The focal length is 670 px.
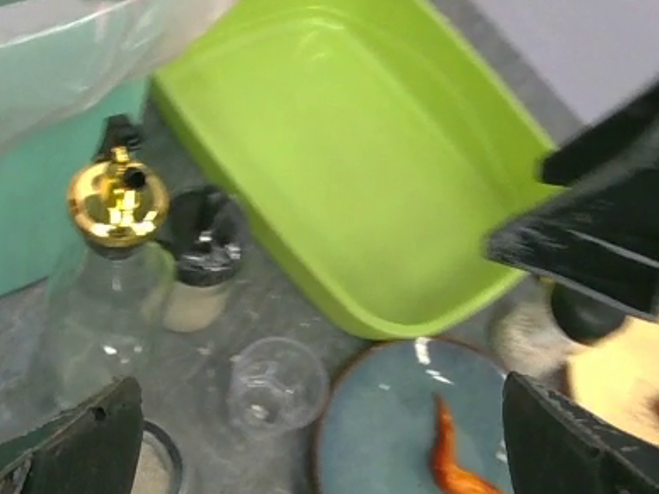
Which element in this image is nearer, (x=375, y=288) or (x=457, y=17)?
(x=375, y=288)

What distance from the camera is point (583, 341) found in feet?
1.670

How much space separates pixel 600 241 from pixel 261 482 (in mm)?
309

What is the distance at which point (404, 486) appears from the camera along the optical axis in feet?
1.616

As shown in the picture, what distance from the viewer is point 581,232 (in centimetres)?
27.1

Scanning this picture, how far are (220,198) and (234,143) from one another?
0.560ft

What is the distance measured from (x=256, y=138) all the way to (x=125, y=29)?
0.311m

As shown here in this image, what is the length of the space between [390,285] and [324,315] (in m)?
0.069

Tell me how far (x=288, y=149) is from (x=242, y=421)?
0.256 meters

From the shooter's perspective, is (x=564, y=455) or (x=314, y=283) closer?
(x=564, y=455)

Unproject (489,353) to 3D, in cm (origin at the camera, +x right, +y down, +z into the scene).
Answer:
(14.2, 9.4, 58.5)

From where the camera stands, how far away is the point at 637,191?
250 mm

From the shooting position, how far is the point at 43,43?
0.275 metres

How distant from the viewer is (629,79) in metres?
0.750

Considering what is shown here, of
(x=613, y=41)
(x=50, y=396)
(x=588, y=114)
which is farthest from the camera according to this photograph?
(x=588, y=114)

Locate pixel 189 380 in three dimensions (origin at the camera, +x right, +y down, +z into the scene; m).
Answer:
(-0.104, 0.099, 0.489)

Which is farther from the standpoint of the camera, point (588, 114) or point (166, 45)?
point (588, 114)

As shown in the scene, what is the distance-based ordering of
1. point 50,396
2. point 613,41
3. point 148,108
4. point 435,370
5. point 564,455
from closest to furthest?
point 564,455, point 50,396, point 435,370, point 148,108, point 613,41

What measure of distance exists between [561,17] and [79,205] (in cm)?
68.6

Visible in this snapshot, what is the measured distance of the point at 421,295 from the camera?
1.916 ft

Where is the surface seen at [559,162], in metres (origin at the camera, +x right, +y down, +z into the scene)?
(0.123, -0.044, 0.360)

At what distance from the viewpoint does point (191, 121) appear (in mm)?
500

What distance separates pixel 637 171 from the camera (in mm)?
246
